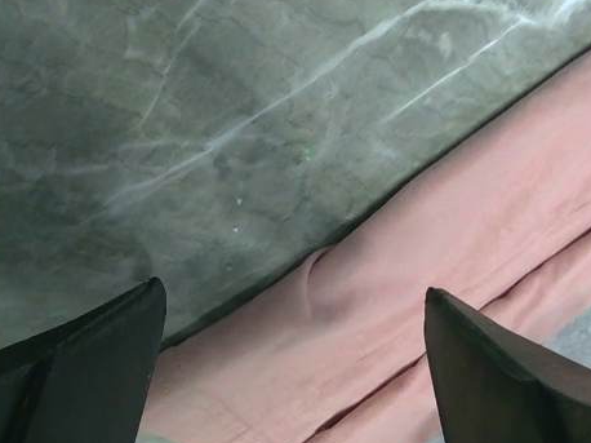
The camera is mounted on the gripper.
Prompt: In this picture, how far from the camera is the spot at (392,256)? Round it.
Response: 8 in.

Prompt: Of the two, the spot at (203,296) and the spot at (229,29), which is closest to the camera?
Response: The spot at (229,29).

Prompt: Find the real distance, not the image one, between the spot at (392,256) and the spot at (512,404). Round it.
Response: 5 in.

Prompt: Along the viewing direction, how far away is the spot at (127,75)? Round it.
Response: 5 in.

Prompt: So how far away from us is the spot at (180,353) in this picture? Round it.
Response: 7 in.

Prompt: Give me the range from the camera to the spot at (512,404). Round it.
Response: 3 in.

